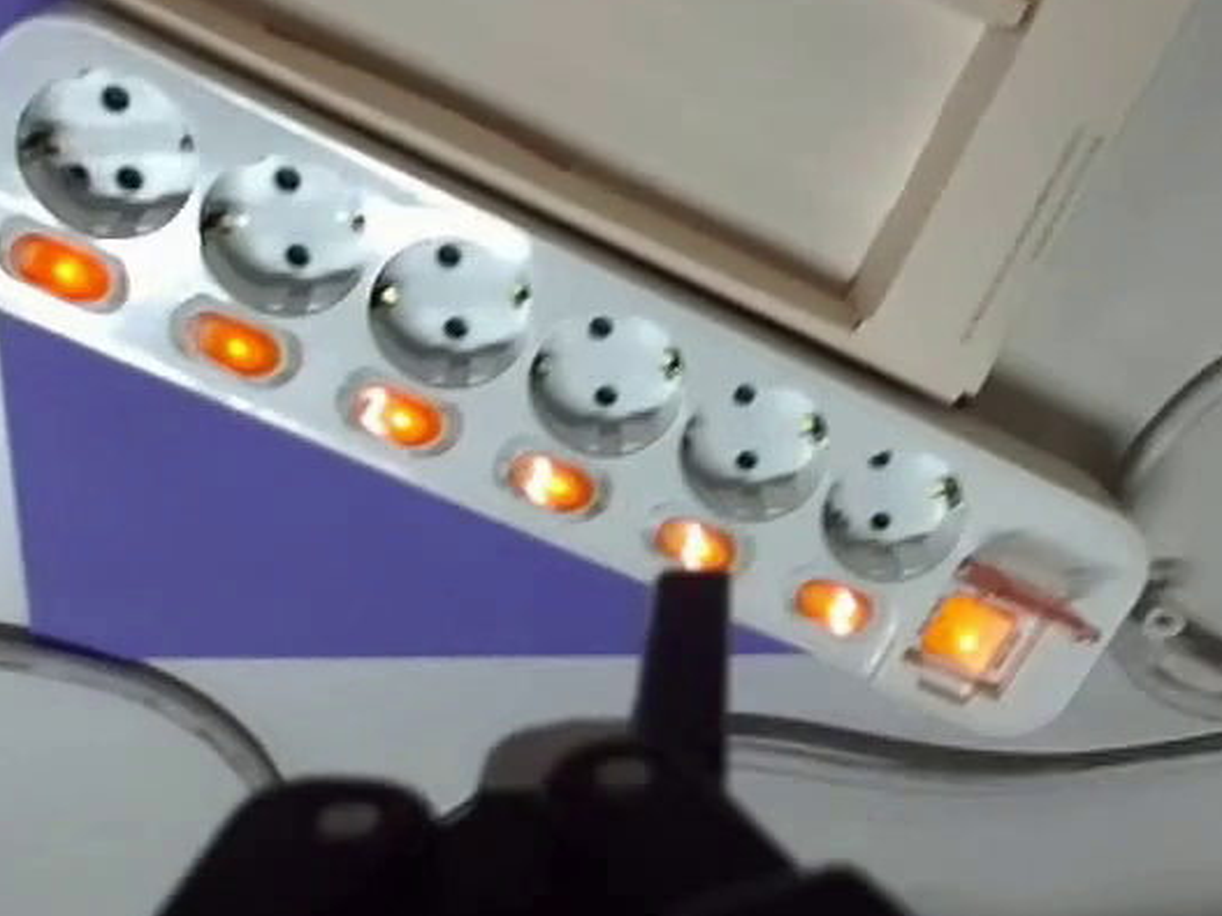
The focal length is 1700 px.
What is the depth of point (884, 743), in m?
0.524
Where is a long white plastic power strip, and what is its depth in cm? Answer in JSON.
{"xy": [172, 216], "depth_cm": 39.6}
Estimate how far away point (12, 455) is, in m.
0.451
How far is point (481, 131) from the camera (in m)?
0.420
